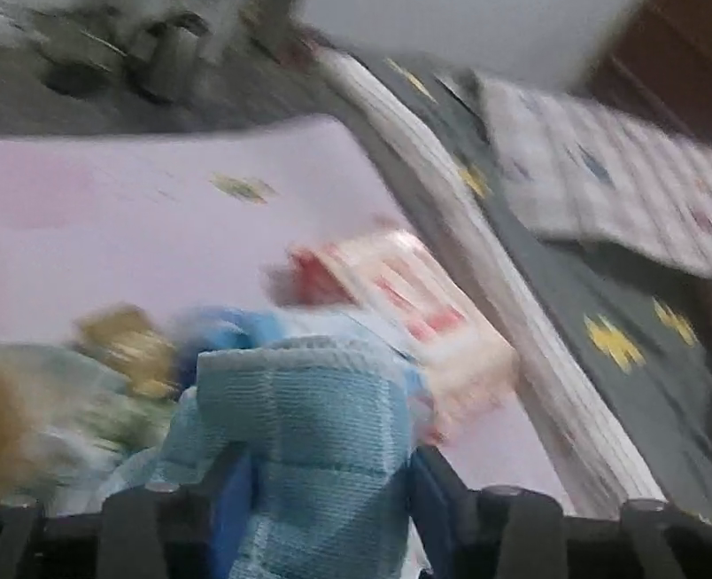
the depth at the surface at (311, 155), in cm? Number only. 71.5
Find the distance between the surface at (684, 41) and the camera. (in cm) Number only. 259.4
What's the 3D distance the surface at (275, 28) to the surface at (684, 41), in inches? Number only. 74.1
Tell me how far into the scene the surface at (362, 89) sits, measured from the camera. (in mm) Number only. 780
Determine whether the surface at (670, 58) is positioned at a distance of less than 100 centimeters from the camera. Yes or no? no
